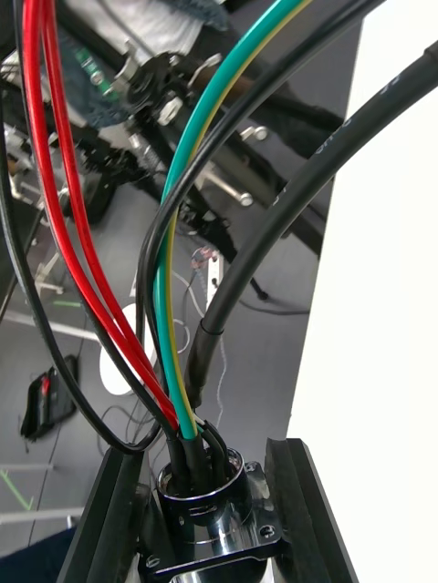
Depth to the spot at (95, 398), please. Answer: 247.8 centimeters
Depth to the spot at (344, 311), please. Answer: 52.3 centimeters
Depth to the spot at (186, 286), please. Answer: 224.3 centimeters
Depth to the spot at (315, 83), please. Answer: 180.0 centimeters
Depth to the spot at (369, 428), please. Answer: 44.9 centimeters
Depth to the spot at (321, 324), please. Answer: 54.3 centimeters
